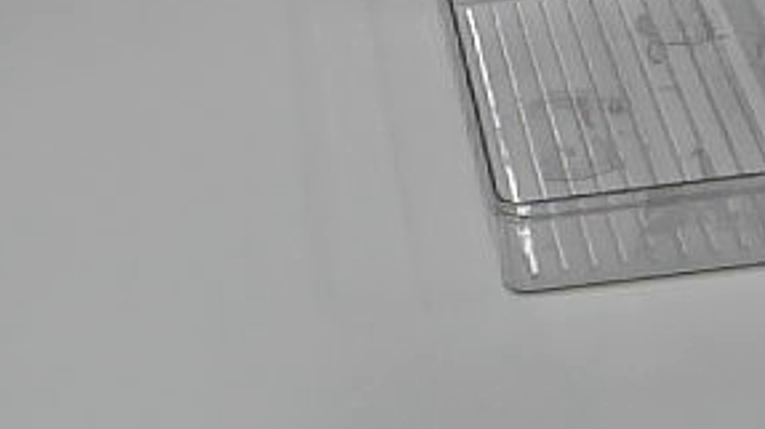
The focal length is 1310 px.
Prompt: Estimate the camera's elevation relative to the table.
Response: About 358 millimetres

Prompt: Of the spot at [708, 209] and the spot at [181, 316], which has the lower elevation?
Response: The spot at [181, 316]

